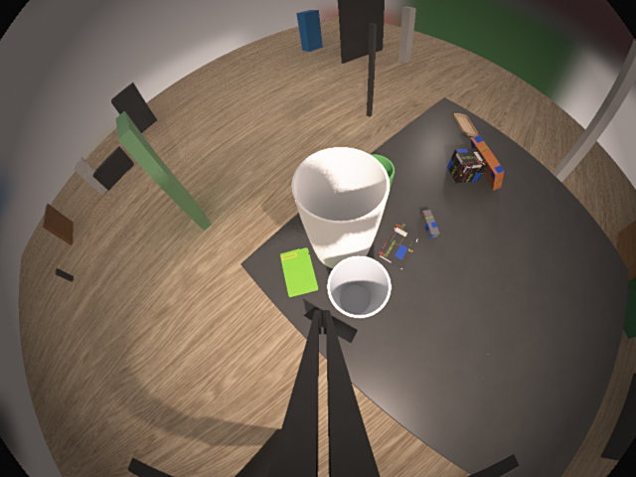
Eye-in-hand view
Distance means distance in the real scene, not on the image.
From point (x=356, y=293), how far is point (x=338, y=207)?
6in
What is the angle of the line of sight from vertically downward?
26°
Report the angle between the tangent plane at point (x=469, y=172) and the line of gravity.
0°
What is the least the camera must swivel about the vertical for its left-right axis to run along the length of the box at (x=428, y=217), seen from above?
82°
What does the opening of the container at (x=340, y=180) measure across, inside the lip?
4in
